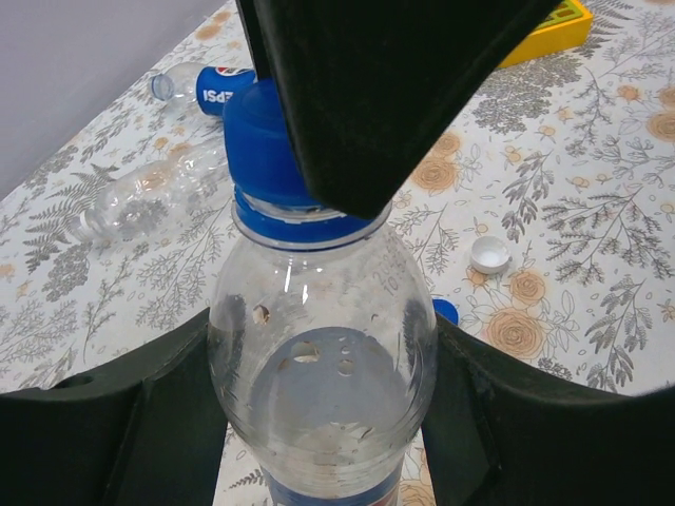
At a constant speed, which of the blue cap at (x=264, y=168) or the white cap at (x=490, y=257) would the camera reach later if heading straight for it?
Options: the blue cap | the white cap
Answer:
the white cap
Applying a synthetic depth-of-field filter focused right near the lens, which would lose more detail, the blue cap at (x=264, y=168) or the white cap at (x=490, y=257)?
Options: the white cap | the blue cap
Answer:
the white cap
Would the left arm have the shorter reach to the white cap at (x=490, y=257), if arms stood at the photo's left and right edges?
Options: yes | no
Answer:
no
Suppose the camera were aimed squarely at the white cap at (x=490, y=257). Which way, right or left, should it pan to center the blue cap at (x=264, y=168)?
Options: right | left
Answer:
left
